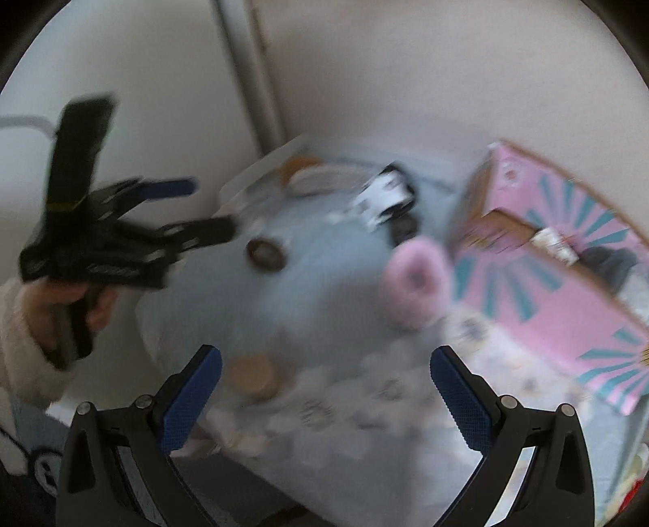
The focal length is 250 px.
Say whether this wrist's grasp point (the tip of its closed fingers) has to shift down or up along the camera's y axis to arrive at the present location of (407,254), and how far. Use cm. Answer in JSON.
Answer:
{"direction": "up", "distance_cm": 5.1}

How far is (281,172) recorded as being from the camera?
11.87 inches

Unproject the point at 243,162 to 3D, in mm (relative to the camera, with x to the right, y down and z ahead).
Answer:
(-123, -171, 341)

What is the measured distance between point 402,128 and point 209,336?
31.9 cm

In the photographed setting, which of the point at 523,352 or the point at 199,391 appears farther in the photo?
the point at 523,352

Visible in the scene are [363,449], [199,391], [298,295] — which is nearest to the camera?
[199,391]

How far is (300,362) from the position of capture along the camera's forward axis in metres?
0.189

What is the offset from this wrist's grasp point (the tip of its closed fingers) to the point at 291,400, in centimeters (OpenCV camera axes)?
(-2.6, 5.8, 4.2)

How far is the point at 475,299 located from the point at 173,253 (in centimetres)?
21.3

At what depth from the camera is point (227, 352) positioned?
0.202 m

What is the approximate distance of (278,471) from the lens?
137 millimetres

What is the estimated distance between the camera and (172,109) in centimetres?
20.7

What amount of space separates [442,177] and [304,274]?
0.210 m

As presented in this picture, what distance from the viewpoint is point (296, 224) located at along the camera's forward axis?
0.286 m

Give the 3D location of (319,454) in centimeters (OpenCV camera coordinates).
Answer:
(-0.4, 12.6, 14.3)

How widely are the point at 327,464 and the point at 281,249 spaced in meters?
0.193

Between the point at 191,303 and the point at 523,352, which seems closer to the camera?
the point at 523,352

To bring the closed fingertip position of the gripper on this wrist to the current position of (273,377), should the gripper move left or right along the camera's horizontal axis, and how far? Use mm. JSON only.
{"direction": "left", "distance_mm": 39}

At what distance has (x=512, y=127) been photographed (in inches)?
6.73

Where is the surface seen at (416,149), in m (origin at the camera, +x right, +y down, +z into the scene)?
(0.115, -0.157, 0.272)

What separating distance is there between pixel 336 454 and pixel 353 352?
0.265 ft

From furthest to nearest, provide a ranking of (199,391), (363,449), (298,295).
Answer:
(298,295) > (363,449) > (199,391)

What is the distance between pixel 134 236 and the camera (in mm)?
104

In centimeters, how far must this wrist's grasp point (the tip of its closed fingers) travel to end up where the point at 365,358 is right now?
6.8

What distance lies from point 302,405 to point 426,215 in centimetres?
23.2

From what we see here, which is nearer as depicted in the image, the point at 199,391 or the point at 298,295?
the point at 199,391

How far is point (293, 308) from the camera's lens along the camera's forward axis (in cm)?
22.1
